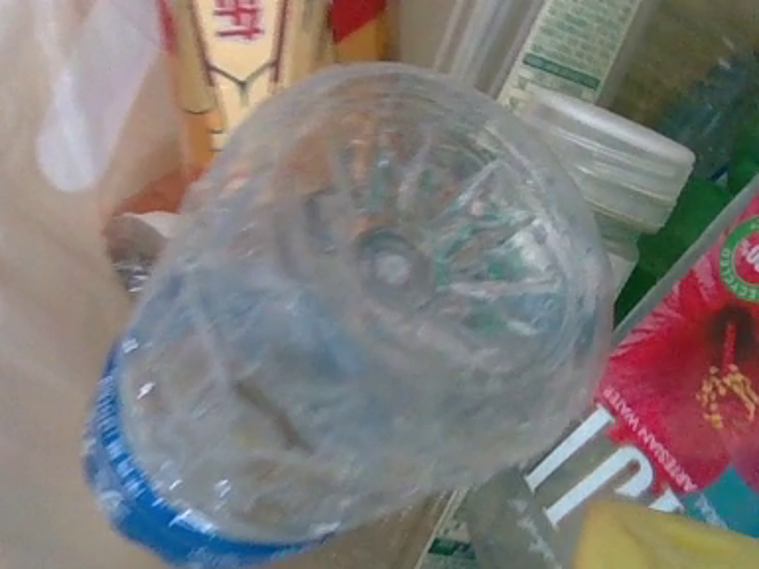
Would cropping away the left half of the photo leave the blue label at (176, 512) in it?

No.

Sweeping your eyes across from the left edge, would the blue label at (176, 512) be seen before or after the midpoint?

Before.

